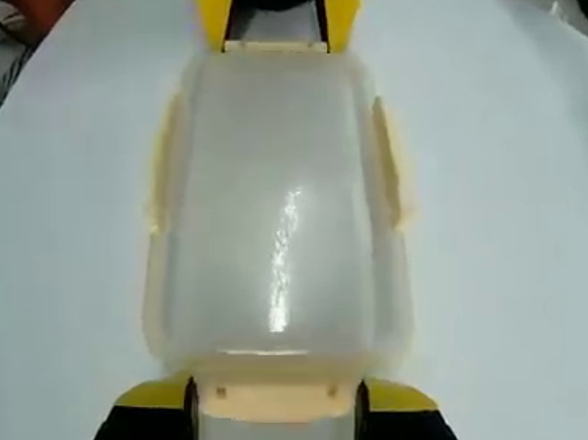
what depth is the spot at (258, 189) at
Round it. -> 15 cm
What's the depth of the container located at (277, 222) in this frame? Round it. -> 15 cm
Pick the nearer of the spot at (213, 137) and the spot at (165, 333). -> The spot at (165, 333)
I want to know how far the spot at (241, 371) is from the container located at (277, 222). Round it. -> 7 cm
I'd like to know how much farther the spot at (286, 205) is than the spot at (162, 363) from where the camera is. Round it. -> 3 cm
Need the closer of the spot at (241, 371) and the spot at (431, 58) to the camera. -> The spot at (241, 371)
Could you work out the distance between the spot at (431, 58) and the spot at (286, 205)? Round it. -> 16 cm
